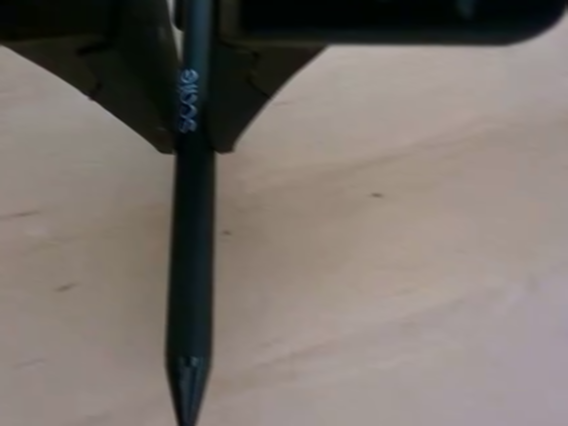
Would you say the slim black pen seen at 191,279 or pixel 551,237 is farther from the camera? Pixel 551,237.
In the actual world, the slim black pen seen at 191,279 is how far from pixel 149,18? 5.1 cm.
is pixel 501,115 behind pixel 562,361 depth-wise Yes.
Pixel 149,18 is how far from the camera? 6.7 cm.
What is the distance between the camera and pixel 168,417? 11.0 cm.
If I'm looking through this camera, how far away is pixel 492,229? 13.9 cm.
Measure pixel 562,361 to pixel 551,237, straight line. 3.7 cm.
